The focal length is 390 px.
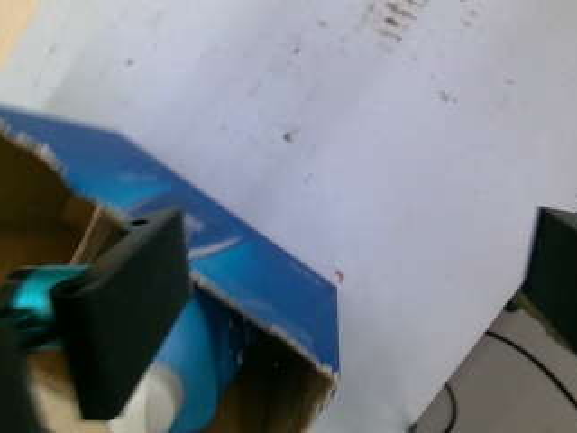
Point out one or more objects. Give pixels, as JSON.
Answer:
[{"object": "bottle", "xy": [202, 359]}]

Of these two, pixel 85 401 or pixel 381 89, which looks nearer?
pixel 85 401

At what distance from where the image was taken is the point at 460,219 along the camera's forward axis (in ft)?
1.144

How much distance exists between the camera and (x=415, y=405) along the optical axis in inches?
14.69

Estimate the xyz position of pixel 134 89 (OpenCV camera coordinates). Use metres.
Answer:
(-0.137, -0.114, 0.363)

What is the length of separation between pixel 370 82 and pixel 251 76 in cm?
10.6

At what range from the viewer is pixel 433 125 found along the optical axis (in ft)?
1.119

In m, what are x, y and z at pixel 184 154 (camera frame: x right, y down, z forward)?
(-0.093, -0.057, 0.366)

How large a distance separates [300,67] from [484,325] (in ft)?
0.969

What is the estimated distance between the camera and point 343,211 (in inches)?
14.09

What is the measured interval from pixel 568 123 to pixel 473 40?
0.115 m

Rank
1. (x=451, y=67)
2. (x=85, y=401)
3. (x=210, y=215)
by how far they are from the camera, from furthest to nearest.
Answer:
(x=451, y=67) > (x=210, y=215) > (x=85, y=401)

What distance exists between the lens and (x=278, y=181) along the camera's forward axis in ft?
1.182

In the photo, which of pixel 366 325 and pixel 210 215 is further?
pixel 366 325

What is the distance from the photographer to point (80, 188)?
0.202m

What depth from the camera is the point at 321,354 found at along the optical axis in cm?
21.1

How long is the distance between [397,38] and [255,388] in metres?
0.320

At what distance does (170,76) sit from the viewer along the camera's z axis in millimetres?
359
